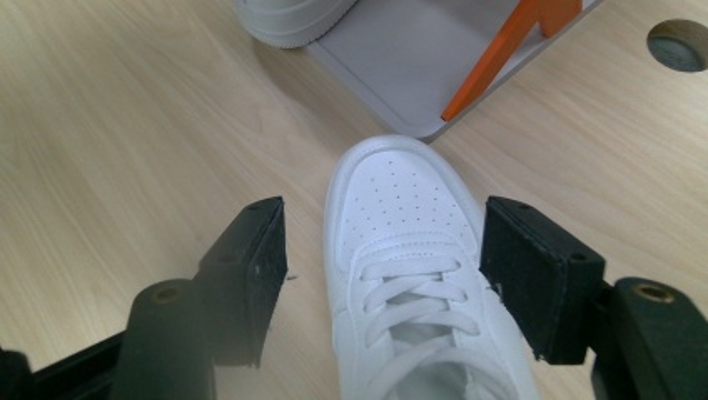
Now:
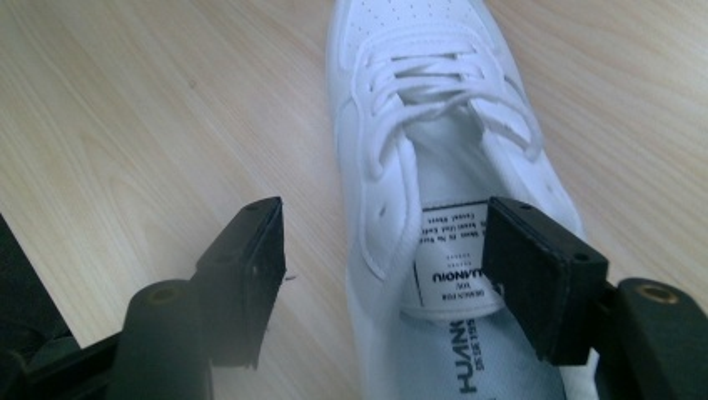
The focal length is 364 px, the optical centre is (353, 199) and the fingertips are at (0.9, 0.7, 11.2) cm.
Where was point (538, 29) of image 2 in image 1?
[520, 186]
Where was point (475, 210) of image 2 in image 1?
out of view
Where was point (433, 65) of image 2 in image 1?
[421, 286]
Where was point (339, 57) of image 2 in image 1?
[336, 256]
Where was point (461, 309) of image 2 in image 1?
out of view
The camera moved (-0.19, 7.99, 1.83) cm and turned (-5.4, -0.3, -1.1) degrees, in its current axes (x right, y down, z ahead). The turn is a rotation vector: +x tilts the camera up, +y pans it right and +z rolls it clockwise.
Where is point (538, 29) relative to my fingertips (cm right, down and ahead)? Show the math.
Same point in image 1: (520, 186)
Lens distortion: small
Without the rotation = (520, 186) rotated by (5.4, 0.3, 1.1) degrees = (524, 155)
Shift in y = 155 - 29 = 126 px
Pixels from centre = 155 - 199 = -44 px
Depth = (focal length * move down - pixels from centre * move ahead) / shift = (364 * 7.99 - (-44) * 1.83) / 126 = (2908.36 - (-80.52)) / 126 = 2988.88 / 126 = 23.7 cm
Right of the camera ≈ 12.2 cm
Down from the camera ≈ -11.2 cm
From the fingertips = (right, down, depth) - fingertips = (12.2, -11.2, 23.7) - (0.9, 0.7, 11.2) = (11.3, -11.9, 12.5) cm
If I closed now, would that point be between the fingertips? no
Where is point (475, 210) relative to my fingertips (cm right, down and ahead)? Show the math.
Same point in image 1: out of view, so can't triangulate
Depth by eye ≈ 14.5 cm
Right of the camera = (x - centre x) * depth / focal length = (475 - 353) * 14.5 / 364 = 4.9 cm
Down from the camera = (y - centre y) * depth / focal length = (210 - 199) * 14.5 / 364 = 0.4 cm
From the fingertips = (right, down, depth) - fingertips = (4.9, 0.4, 14.5) - (0.9, 0.7, 11.2) = (4.0, -0.3, 3.3) cm
If I closed now, would that point be between the fingertips? no
